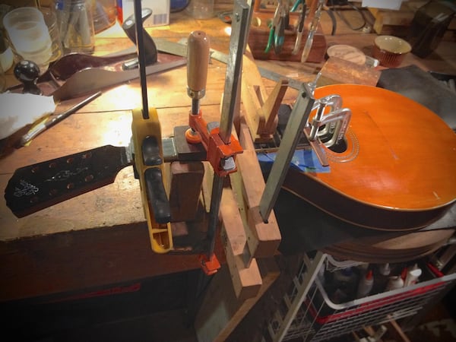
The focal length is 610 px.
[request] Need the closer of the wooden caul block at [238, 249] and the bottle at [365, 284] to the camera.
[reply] the wooden caul block
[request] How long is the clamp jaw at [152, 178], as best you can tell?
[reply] 19.0 cm
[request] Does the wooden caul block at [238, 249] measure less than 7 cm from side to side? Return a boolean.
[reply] true
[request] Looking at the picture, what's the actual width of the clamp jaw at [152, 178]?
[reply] 3.2 cm
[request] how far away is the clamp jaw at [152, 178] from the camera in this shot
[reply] 80.0 cm
